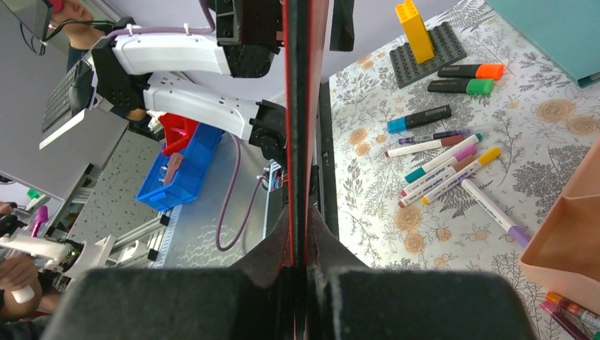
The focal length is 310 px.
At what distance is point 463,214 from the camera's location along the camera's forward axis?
1.302ft

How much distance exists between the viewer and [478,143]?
0.440 meters

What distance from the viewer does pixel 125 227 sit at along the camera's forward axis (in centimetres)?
209.4

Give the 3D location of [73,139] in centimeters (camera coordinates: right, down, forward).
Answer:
(-157.9, -23.1, 208.1)

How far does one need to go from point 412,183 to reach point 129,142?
2464 mm

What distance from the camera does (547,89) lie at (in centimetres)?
42.3

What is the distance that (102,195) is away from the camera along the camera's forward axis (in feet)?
6.739

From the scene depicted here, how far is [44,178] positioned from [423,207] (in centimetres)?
228.1

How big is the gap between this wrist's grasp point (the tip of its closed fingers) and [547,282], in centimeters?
28.5

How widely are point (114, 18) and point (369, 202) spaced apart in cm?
71.4

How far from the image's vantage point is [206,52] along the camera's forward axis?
17.10 inches

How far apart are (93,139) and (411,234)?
8.029 ft

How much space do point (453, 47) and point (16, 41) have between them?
264.5cm

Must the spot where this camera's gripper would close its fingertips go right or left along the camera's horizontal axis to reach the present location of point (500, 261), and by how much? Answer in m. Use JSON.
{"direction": "right", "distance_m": 0.225}

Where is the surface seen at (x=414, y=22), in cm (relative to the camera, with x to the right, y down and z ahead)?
(19.6, -26.4, 53.1)

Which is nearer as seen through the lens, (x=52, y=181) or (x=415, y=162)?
(x=415, y=162)

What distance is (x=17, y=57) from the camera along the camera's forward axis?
1.958 meters

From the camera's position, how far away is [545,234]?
0.315m

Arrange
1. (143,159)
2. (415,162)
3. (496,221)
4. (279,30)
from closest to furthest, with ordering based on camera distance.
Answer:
(279,30) < (496,221) < (415,162) < (143,159)

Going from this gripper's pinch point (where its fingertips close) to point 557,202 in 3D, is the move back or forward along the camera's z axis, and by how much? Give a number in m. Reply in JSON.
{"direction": "forward", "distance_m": 0.157}

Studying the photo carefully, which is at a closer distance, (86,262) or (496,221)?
(496,221)

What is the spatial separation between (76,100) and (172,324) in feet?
2.557

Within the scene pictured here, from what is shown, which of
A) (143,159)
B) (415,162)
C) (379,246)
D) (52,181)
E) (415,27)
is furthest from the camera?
(143,159)

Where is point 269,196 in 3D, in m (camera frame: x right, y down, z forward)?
(-0.072, 0.049, 0.659)

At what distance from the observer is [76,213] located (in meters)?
1.940

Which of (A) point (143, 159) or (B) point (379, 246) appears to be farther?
(A) point (143, 159)

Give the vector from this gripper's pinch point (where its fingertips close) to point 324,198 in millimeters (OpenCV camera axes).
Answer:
(40, 28, 418)
